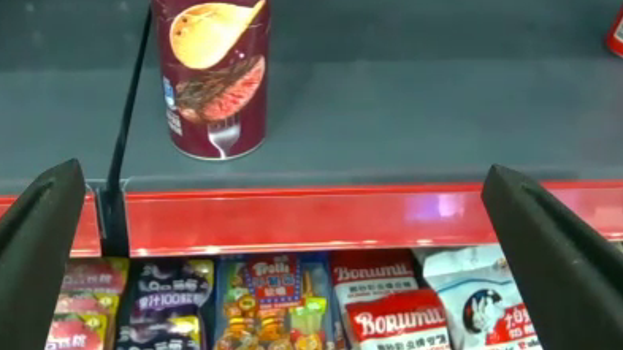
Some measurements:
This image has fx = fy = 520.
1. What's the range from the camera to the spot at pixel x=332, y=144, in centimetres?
roughly 34.2 centimetres
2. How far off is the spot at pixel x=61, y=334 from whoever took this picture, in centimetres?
roughly 61.0 centimetres
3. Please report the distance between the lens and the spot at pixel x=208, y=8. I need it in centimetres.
roughly 25.9 centimetres
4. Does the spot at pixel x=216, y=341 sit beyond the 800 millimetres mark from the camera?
no
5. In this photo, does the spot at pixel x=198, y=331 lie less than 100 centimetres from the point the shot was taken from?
yes
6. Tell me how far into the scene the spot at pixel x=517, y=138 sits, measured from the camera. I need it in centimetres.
roughly 36.5 centimetres
